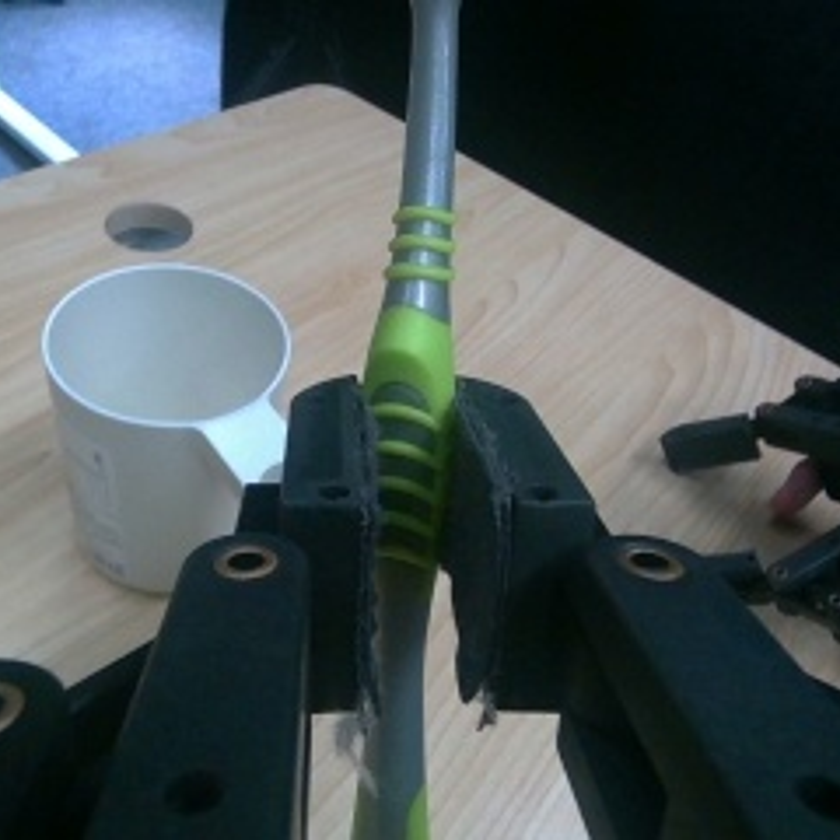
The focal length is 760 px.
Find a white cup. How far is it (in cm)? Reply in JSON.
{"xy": [166, 337], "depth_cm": 27.2}
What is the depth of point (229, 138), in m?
0.524
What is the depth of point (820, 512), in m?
0.376
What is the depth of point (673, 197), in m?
1.213
